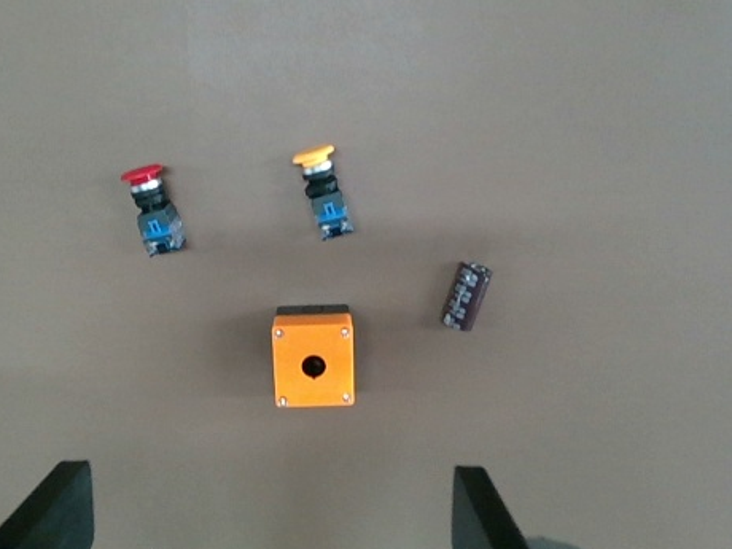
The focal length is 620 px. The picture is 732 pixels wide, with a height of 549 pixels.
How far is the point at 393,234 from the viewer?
59.4 centimetres

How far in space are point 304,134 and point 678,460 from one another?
51.8 centimetres

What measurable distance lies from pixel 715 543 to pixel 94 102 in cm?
79.2

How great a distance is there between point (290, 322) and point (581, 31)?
1.216ft

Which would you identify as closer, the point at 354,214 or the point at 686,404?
the point at 354,214

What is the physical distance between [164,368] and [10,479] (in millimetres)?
214

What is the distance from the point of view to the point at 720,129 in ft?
1.943

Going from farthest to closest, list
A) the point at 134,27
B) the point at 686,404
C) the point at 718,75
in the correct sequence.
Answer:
the point at 686,404 → the point at 718,75 → the point at 134,27

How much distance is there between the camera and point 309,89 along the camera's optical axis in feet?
1.816

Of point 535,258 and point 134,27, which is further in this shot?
point 535,258

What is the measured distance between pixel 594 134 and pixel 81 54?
0.475 meters

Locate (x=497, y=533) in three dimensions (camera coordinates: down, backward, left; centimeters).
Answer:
(4.9, -12.0, -2.5)

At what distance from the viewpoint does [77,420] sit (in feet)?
2.026

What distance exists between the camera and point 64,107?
54.0cm

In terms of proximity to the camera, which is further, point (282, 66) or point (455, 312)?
point (455, 312)

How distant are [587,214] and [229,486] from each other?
457mm

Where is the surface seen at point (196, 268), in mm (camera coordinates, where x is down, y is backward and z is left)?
(-6, -587, 165)

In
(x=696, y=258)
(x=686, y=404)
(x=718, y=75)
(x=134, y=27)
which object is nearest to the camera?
(x=134, y=27)

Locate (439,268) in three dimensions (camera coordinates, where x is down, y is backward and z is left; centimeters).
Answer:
(-0.6, -60.6, -7.1)

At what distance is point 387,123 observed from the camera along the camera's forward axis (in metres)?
0.567

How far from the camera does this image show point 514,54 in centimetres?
56.0

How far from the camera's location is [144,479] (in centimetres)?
64.0

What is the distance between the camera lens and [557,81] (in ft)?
1.868
